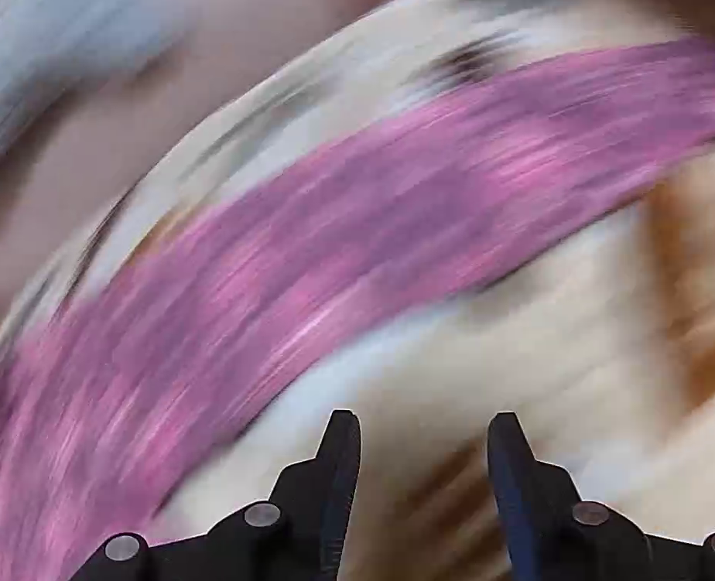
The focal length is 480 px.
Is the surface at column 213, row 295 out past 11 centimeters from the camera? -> Yes.
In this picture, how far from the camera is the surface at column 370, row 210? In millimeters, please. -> Approximately 235 millimeters.
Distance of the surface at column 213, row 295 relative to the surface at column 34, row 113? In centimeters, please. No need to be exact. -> Approximately 34 centimeters.
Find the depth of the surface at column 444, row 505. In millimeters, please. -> Approximately 142 millimeters.
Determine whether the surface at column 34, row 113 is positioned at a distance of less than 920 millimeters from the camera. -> Yes.
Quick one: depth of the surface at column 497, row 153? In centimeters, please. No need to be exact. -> Approximately 22 centimeters.
